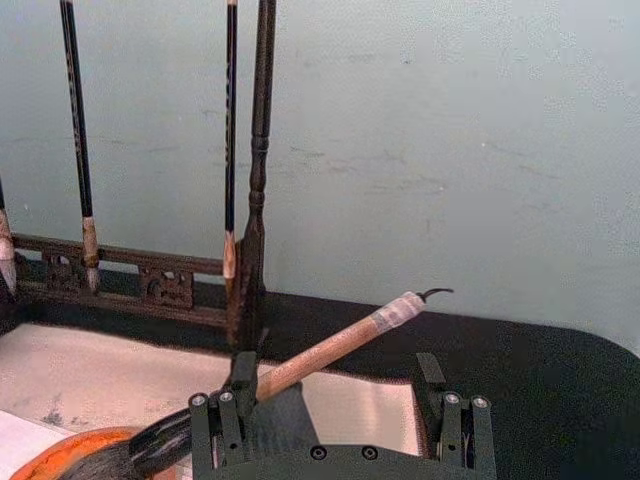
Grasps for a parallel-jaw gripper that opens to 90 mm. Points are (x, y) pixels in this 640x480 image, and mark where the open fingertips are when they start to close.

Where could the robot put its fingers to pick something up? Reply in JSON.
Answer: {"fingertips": [[334, 326], [341, 381]]}

